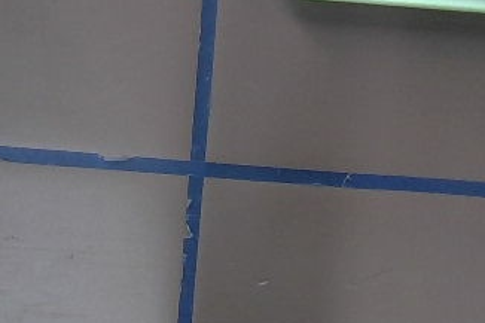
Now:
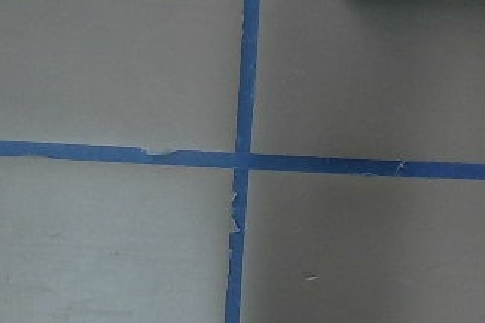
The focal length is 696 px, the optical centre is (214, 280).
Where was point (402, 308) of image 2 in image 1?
[347, 313]
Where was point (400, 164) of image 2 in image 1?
[347, 176]
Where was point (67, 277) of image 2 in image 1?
[21, 280]
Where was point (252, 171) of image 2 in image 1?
[206, 179]
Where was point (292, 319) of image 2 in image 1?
[242, 322]
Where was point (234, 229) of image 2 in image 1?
[188, 235]
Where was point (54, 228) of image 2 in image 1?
[9, 231]
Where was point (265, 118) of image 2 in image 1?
[220, 128]
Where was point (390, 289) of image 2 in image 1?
[336, 294]
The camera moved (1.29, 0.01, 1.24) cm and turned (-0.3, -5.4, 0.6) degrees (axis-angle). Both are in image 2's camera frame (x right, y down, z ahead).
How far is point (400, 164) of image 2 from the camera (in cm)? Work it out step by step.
In image 1: (347, 176)
Lens distortion: small
Corrected for the turn = (347, 176) rotated by (0.3, 5.4, -0.6) degrees = (415, 168)
Shift in x = 415 - 400 = 15 px
Pixels from centre = 415 - 214 = 201 px
Depth = (focal length × move right - pixels from centre × move ahead) / shift = (696 × 1.29 - 201 × 1.24) / 15 = (897.84 - 249.24) / 15 = 648.6 / 15 = 43.2 cm
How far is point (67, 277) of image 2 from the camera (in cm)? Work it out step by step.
In image 1: (21, 280)
Lens distortion: small
Corrected for the turn = (21, 280) rotated by (0.3, 5.4, -0.6) degrees = (90, 278)
Shift in x = 90 - 67 = 23 px
Pixels from centre = 90 - 214 = -124 px
Depth = (focal length × move right - pixels from centre × move ahead) / shift = (696 × 1.29 - (-124) × 1.24) / 23 = (897.84 - (-153.76)) / 23 = 1051.6 / 23 = 45.7 cm
